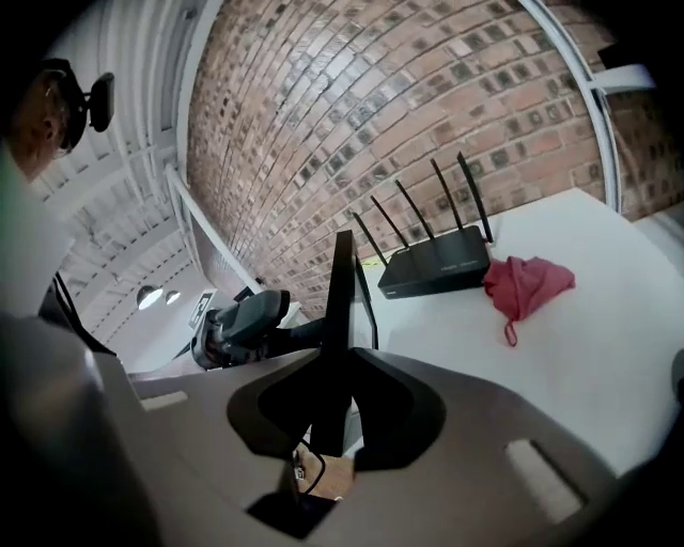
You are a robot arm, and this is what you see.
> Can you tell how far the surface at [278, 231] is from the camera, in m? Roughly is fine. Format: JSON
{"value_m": 0.96}
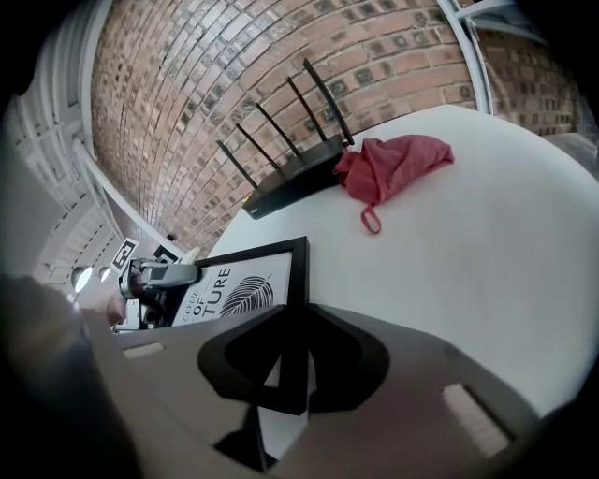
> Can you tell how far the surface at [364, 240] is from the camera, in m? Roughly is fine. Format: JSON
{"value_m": 0.13}
